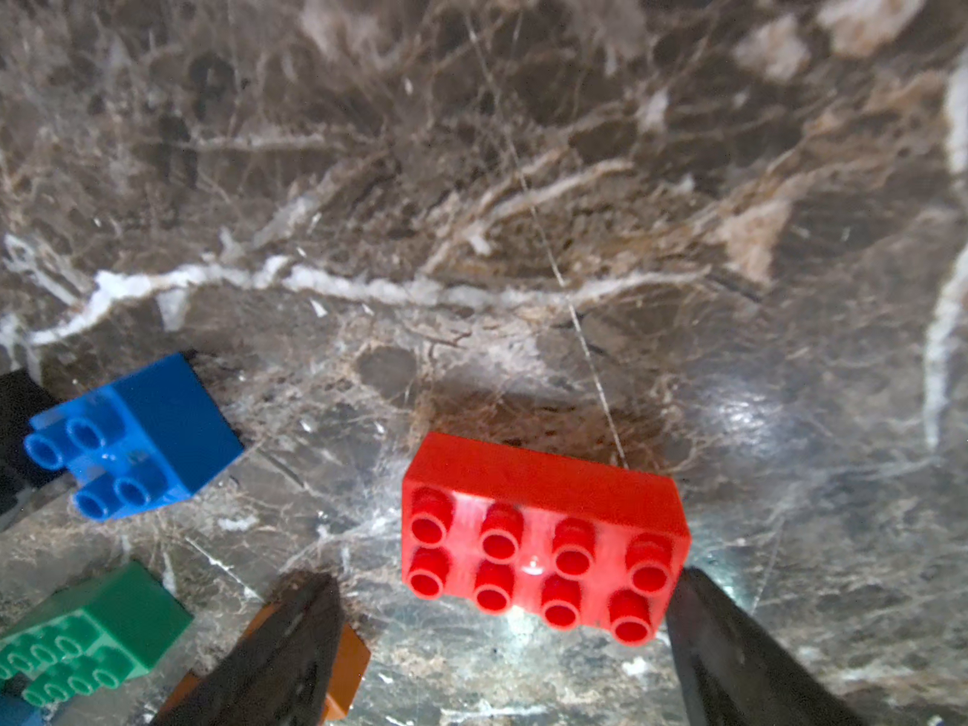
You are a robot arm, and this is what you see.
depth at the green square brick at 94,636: 5.4 inches.
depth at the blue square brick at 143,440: 3.9 inches.
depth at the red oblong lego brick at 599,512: 3.3 inches.
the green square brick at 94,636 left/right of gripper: Left.
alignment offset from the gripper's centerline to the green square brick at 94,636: Left: 5.6 inches; down: 2.1 inches.
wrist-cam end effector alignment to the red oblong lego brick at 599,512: Right: 0.7 inches; up: 0.9 inches.
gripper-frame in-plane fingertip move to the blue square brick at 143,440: Left: 3.5 inches; up: 1.1 inches.
